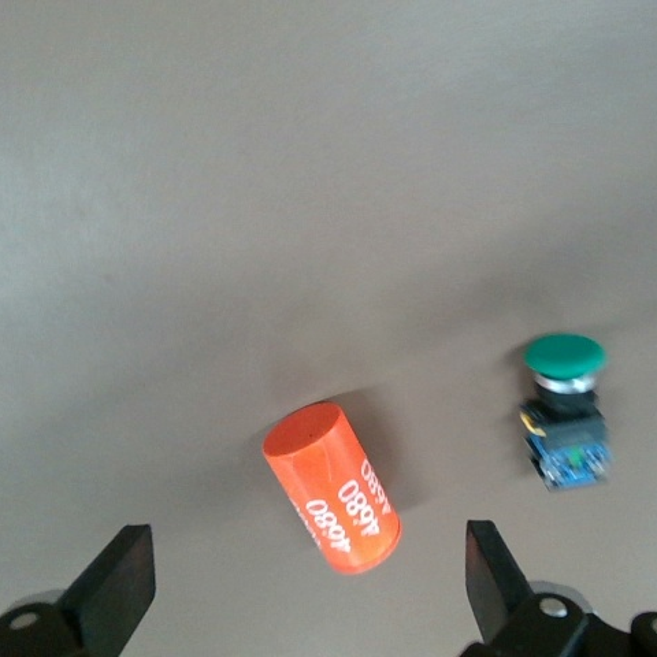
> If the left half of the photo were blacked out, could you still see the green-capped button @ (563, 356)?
Yes.
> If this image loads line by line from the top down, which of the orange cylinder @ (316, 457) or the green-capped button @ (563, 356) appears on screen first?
The green-capped button.
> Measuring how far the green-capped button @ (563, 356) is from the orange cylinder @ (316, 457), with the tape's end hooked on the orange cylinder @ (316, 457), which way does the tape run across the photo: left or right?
Right.
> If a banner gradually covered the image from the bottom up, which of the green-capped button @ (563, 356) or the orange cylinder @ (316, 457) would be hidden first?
The orange cylinder.
